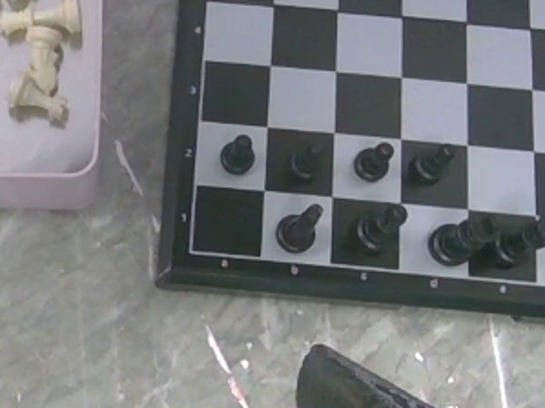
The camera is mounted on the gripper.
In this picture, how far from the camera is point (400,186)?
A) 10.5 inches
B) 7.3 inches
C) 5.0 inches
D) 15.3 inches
D

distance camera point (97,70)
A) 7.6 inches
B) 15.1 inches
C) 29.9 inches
B

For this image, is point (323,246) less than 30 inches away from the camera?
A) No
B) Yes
B

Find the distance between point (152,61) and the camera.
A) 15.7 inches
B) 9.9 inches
A

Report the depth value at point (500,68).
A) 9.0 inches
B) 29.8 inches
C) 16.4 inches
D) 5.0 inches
C

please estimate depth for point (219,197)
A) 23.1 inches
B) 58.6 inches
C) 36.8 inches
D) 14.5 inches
D

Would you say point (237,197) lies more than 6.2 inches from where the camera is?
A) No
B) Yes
B

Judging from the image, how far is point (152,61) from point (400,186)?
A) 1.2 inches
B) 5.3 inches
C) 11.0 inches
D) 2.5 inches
B

